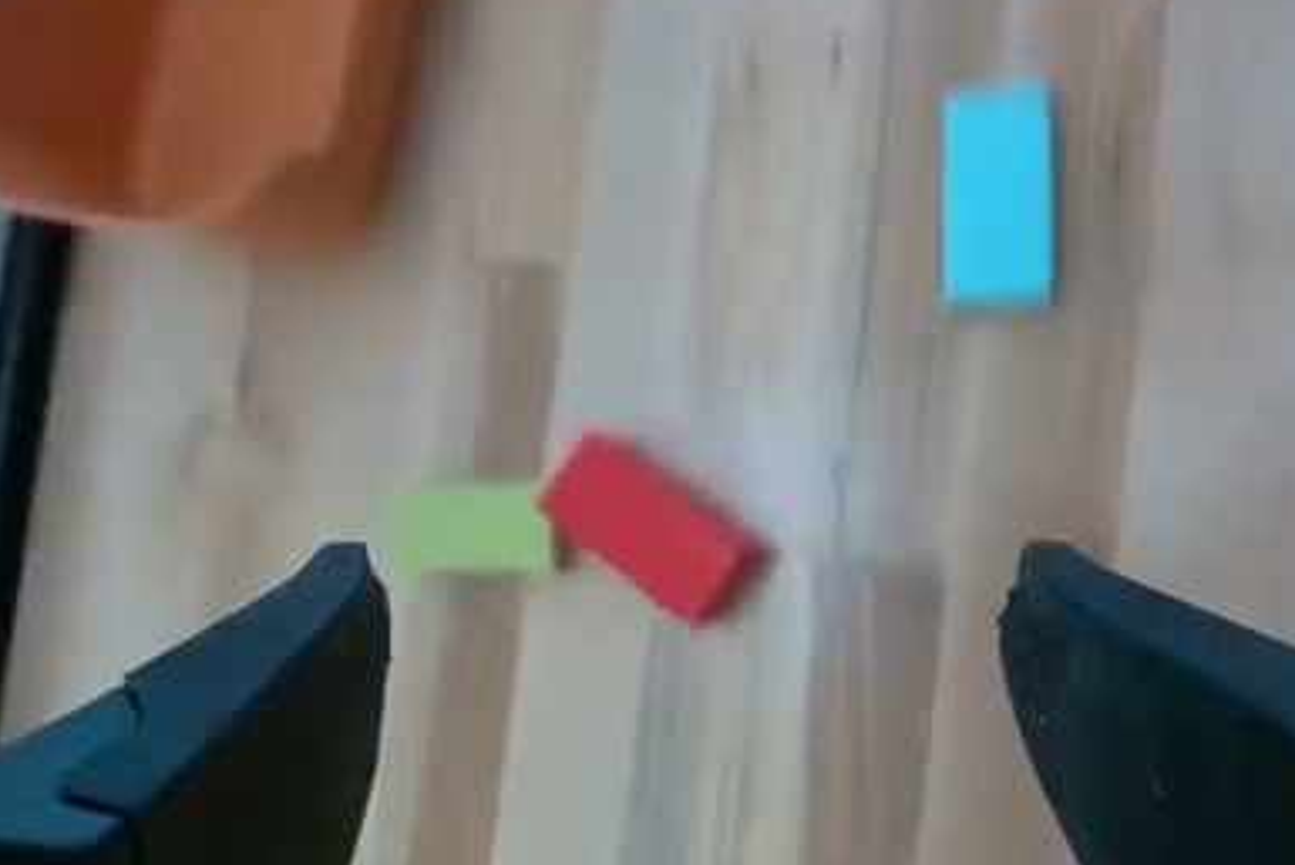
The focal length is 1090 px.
1. If a cloth were dragged sideways across the view toward the left, which would be the final one it met, the light blue block at <997, 119> or the green block at <472, 530>?
the green block
2. Counting pixel columns from the left edge, does the light blue block at <997, 119> come before the middle column?
no
